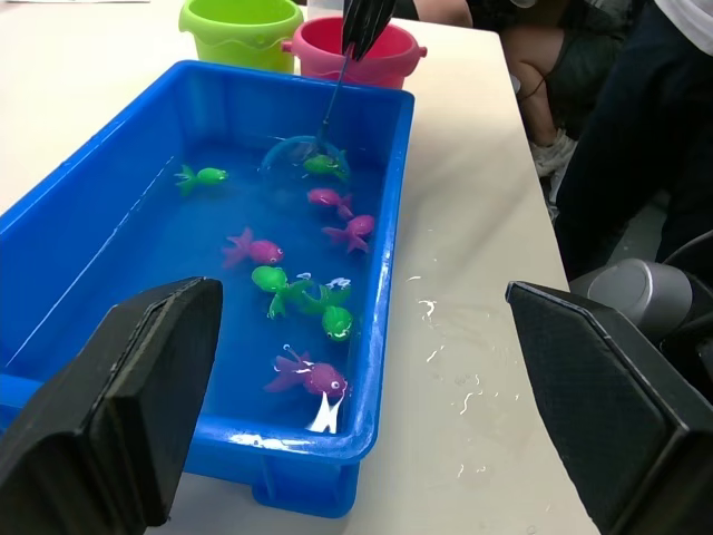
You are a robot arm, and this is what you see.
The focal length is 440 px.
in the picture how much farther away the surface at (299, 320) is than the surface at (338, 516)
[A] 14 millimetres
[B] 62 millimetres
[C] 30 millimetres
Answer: [B]
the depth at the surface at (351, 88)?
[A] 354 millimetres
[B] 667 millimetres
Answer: [A]
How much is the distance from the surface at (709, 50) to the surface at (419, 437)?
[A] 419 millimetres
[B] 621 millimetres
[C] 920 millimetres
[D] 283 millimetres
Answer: [B]
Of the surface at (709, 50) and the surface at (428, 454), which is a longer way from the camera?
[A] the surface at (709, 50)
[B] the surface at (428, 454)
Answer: [A]
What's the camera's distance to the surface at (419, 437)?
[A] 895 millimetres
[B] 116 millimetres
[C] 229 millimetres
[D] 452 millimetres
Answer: [C]
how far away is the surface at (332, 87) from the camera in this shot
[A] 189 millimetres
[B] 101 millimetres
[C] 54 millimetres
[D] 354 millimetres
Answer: [D]
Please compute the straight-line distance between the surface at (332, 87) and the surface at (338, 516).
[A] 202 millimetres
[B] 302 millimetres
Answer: [B]
